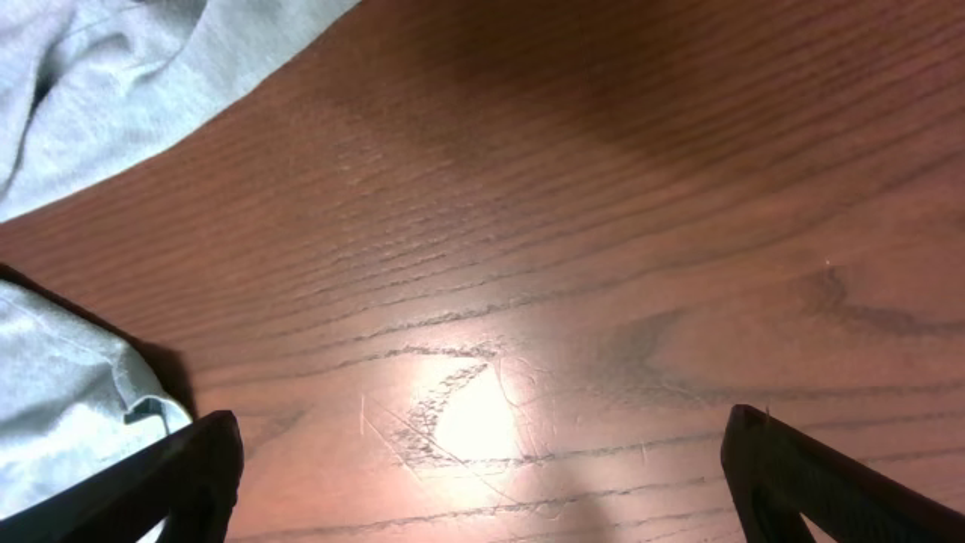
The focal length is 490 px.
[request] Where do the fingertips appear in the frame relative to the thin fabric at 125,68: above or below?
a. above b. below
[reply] b.
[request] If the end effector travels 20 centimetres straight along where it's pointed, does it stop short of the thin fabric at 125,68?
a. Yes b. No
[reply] b.
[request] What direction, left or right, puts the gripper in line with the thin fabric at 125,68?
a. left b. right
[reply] a.
